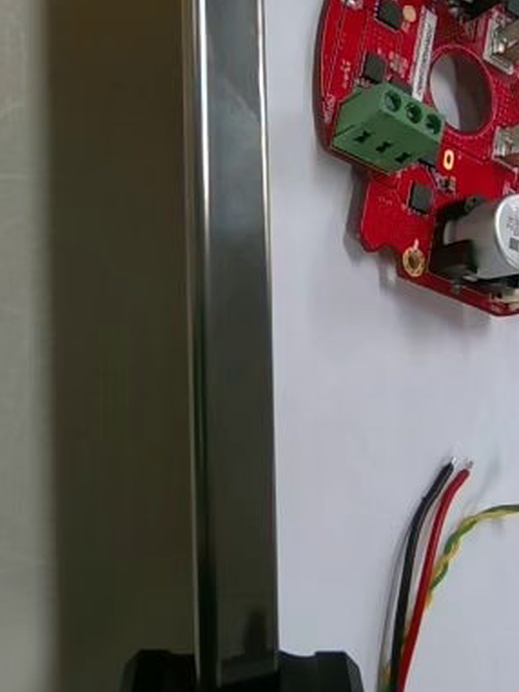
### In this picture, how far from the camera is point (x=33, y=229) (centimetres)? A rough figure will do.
11 cm.

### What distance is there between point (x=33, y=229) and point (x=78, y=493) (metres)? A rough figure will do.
0.04 m.

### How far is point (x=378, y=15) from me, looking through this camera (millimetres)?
140 mm.

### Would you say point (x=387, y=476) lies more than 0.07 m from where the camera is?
Yes.

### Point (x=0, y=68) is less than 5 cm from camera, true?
No.

